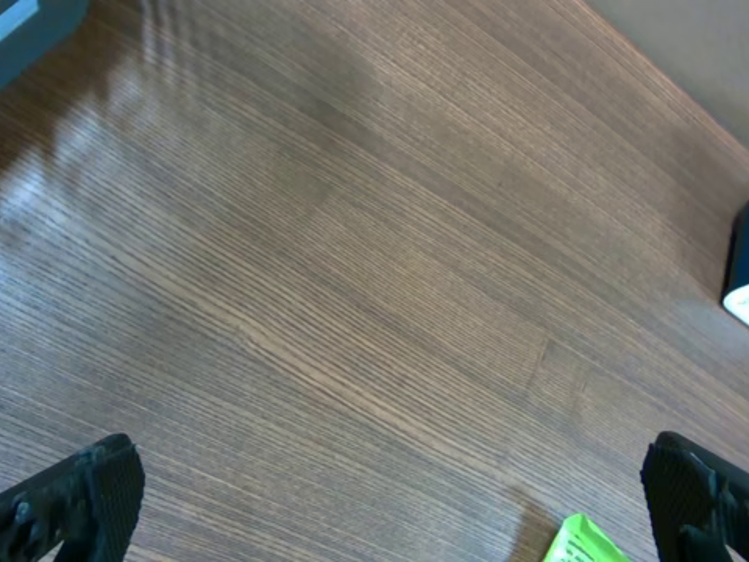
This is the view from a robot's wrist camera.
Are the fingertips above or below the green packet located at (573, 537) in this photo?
Above

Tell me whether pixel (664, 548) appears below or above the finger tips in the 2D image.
Below

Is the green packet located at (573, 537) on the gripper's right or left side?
Right

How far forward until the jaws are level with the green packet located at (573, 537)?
11.3 centimetres

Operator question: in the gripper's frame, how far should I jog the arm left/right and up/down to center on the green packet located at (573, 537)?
9.7 centimetres right, then 17.1 centimetres down

